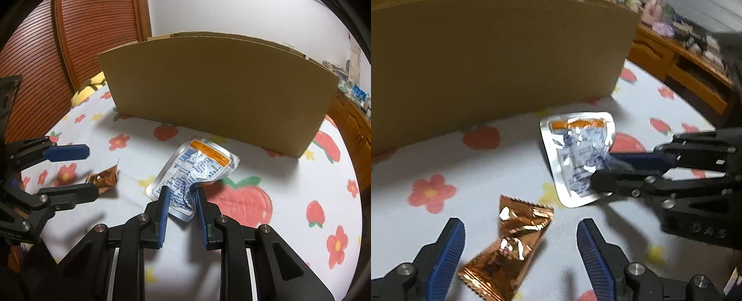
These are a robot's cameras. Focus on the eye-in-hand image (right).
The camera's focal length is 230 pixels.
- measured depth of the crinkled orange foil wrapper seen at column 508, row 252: 121 mm
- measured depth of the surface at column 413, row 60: 129 mm
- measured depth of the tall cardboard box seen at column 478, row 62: 162 mm
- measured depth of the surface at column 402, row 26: 107 mm
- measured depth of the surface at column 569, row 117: 204 mm
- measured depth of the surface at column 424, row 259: 72 mm
